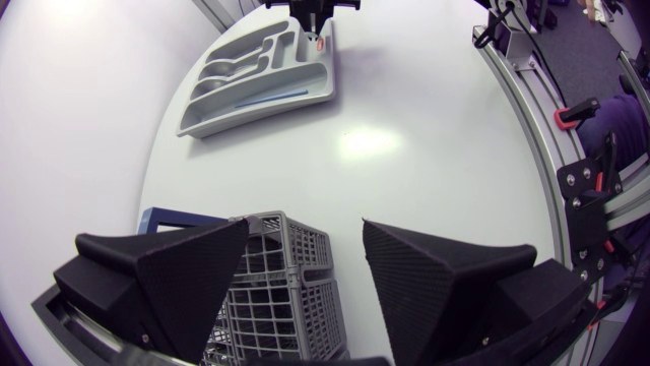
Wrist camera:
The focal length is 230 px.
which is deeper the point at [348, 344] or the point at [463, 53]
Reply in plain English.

Ranking the point at [348, 344] and the point at [463, 53] by depth, the farther comes out as the point at [463, 53].

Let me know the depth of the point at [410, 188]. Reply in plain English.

The point at [410, 188] sits 27.3 cm from the camera.

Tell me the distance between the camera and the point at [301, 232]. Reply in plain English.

The distance from the camera to the point at [301, 232] is 21.9 cm.

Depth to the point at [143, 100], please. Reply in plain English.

The distance between the lens and the point at [143, 100] is 59.7 cm.

